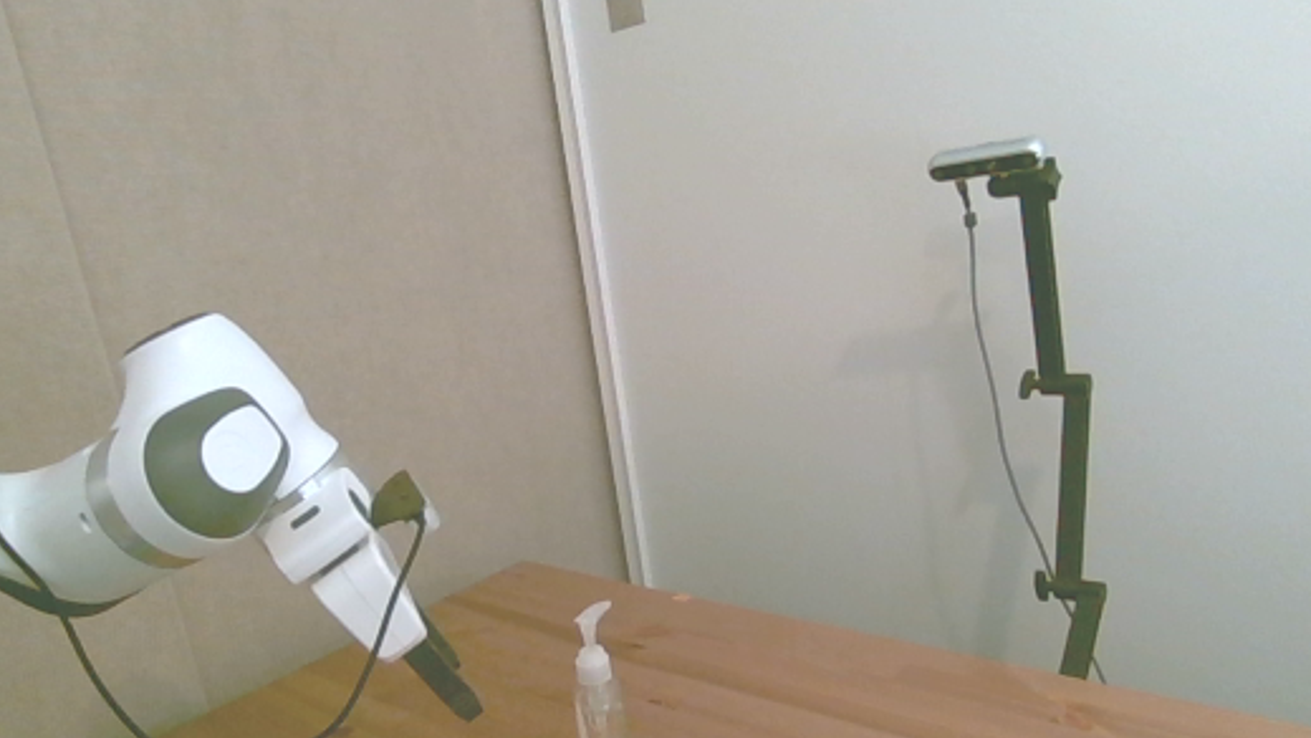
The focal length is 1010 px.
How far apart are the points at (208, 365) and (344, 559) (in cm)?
15.4
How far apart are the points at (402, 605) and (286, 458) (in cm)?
12.4
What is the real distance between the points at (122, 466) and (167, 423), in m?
0.035
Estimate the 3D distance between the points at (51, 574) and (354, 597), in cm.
17.8
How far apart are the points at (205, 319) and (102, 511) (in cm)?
14.7
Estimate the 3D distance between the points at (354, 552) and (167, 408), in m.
0.148
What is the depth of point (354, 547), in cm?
68.0
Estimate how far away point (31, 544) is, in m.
0.610
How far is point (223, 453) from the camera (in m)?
0.610
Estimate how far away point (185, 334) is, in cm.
65.2
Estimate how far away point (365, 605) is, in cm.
67.1
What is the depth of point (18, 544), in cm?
60.8
